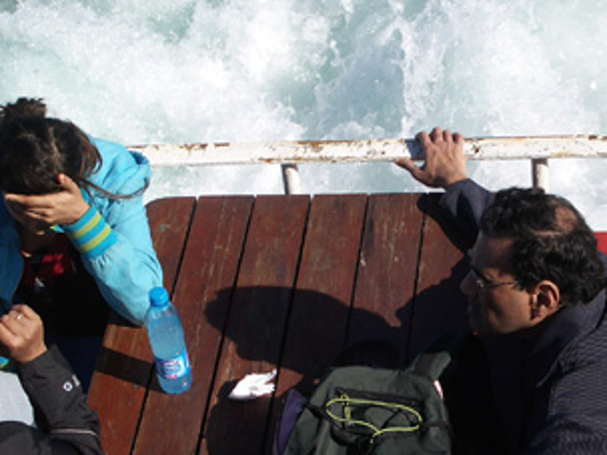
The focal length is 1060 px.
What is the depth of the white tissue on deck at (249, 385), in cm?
287.2
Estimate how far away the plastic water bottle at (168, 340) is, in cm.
288.9
